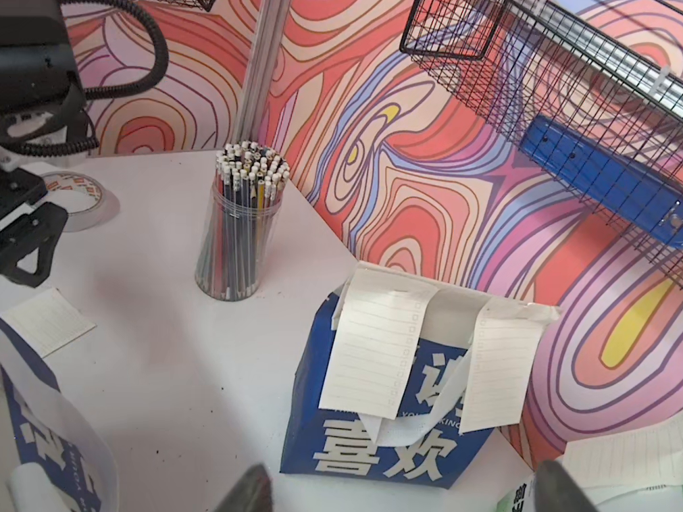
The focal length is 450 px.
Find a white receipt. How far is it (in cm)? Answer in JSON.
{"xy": [386, 300], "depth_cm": 37.4}
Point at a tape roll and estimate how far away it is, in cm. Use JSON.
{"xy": [76, 192], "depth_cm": 62.4}
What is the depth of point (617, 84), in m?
0.492
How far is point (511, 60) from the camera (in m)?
0.565
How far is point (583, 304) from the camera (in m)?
0.568
